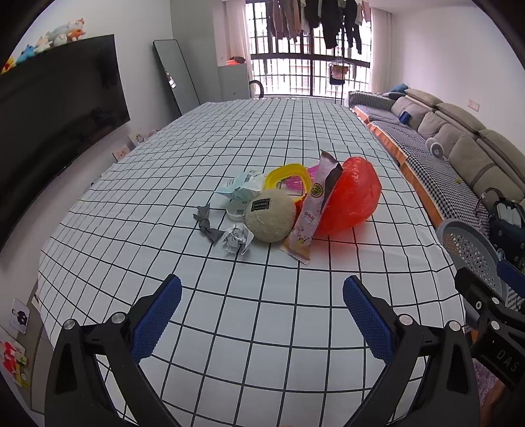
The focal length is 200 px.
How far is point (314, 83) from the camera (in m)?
3.18
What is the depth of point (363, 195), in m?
0.20
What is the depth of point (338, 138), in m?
0.52
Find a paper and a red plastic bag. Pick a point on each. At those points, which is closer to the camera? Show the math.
Paper: pixel (238, 236), depth ≈ 24.2 cm
Red plastic bag: pixel (352, 202), depth ≈ 20.1 cm
Depths: 20.1 < 24.2
Closer: red plastic bag
